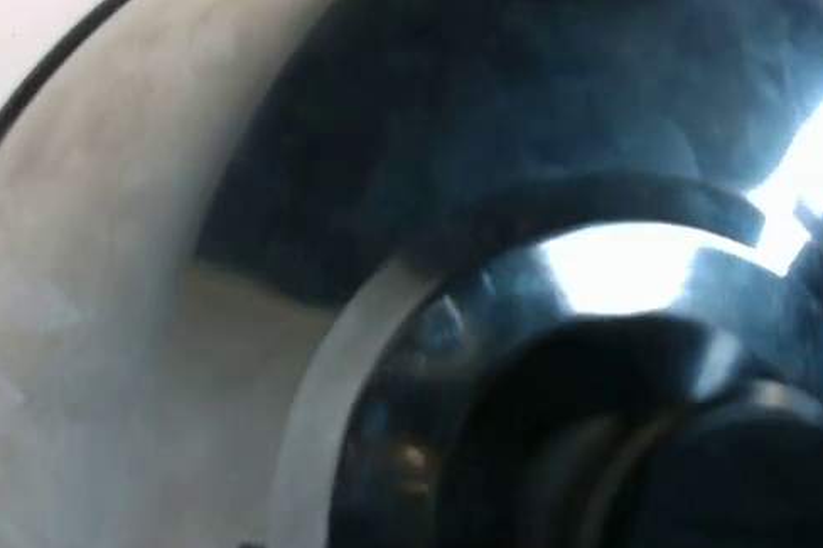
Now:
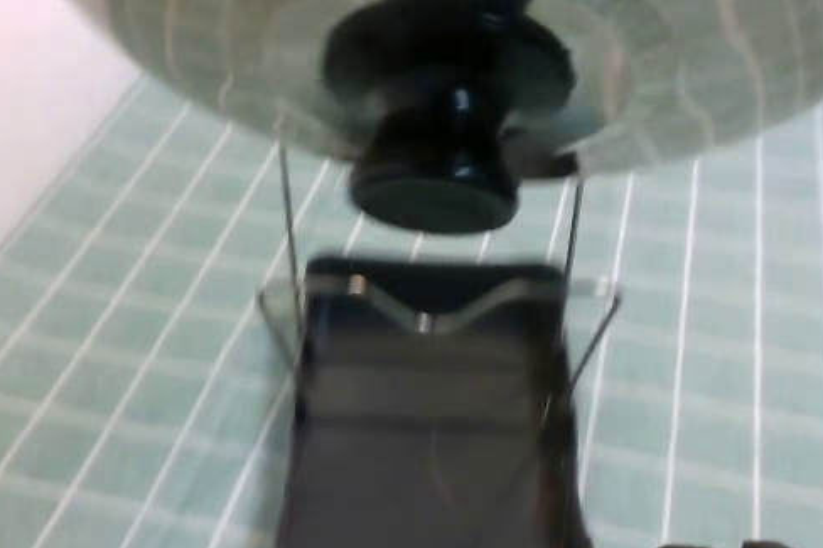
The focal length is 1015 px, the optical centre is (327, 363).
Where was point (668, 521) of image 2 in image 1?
out of view
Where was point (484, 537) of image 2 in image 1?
out of view
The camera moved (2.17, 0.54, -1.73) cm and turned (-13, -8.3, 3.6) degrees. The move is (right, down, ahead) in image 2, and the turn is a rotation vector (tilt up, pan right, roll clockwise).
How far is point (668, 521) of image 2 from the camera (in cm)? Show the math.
In image 1: out of view, so can't triangulate
Estimated depth ≈ 50.1 cm
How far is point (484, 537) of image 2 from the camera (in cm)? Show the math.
In image 1: out of view, so can't triangulate
Estimated depth ≈ 49.7 cm
